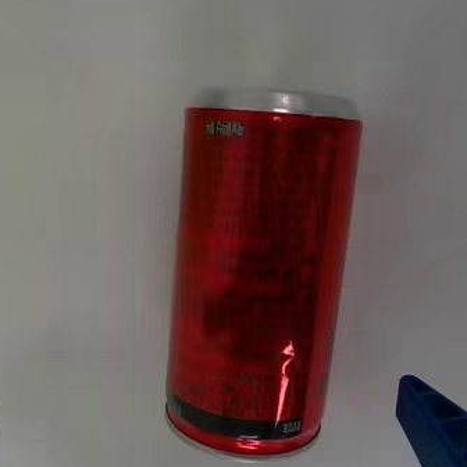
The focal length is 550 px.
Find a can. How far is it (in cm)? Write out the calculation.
Location: (261, 274)
Edge pixels: (176, 264), (340, 281)
Span in the image = sqrt((340 - 176)**2 + (281 - 264)**2) = 165 px
Real span ~ 4.8 cm
Distance = focal length * real span / span in the image = 550 * 4.8 / 165 = 16.0 cm
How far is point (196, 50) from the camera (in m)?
0.189
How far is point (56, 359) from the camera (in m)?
0.230
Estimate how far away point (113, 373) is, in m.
0.221
